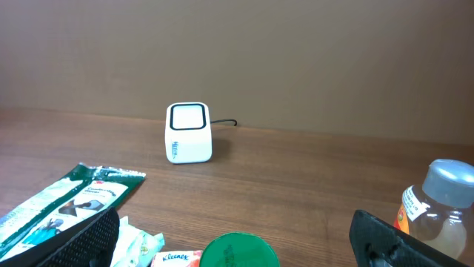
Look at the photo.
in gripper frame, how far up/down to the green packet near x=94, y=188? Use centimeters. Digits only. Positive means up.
-16.9
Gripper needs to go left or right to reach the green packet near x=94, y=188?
left
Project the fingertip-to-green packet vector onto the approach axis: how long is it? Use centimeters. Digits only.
23.9
